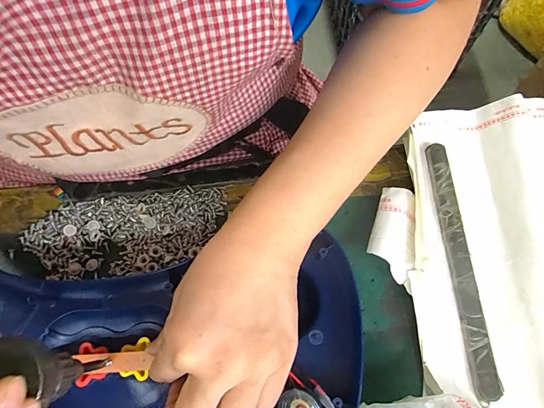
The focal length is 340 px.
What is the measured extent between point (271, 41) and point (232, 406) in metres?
0.188

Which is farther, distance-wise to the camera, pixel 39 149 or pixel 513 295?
pixel 513 295

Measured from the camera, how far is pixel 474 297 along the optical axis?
0.253 m

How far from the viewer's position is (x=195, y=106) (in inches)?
7.70

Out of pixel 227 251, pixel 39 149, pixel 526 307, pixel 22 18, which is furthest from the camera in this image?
pixel 526 307

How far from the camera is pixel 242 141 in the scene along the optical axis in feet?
1.032

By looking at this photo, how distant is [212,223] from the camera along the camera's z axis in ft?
0.963

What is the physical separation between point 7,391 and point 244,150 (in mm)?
233

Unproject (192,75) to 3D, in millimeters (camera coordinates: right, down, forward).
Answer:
(-39, -64, 171)

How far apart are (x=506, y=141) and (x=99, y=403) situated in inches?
14.58

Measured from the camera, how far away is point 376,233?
268mm

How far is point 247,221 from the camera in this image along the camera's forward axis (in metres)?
0.197

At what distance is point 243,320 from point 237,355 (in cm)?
1.7

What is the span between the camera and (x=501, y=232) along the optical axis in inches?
10.58

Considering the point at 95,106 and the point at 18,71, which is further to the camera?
the point at 95,106

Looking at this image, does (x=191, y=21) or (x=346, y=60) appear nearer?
(x=191, y=21)

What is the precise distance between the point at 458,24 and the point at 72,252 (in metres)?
0.330

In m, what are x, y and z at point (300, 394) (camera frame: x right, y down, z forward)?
(0.018, 0.116, 0.205)

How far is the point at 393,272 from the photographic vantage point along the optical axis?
263 mm

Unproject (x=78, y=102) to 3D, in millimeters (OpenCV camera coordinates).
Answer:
(-99, -52, 177)

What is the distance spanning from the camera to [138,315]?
0.245 m

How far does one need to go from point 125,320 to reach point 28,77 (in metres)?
0.166

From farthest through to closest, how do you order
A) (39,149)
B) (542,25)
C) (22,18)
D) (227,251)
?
(542,25)
(39,149)
(227,251)
(22,18)
